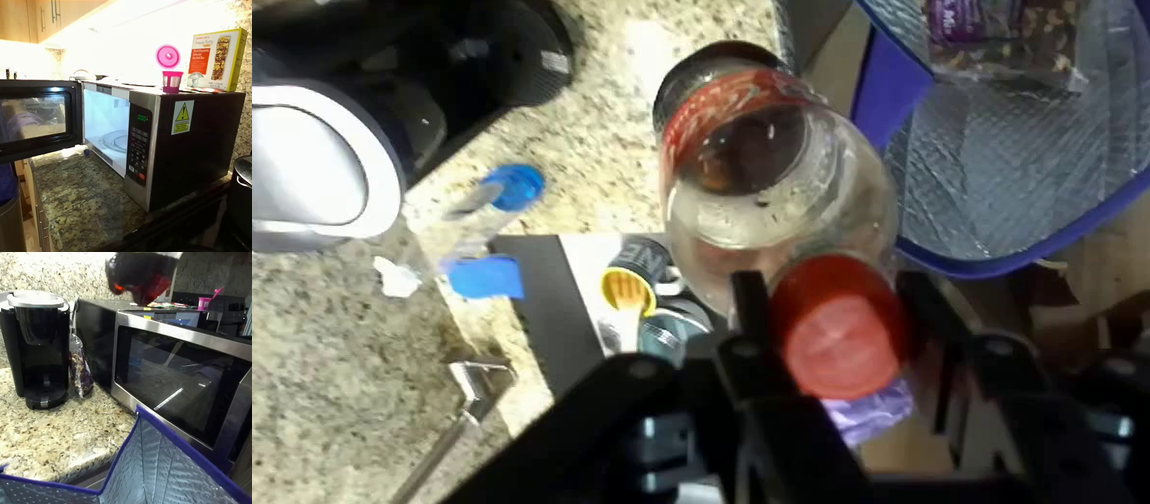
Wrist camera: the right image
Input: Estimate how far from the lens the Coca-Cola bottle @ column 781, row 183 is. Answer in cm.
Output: ~19.7 cm
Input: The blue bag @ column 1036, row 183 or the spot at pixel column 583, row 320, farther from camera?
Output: the spot at pixel column 583, row 320
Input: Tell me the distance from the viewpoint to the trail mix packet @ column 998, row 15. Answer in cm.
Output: ~72.3 cm
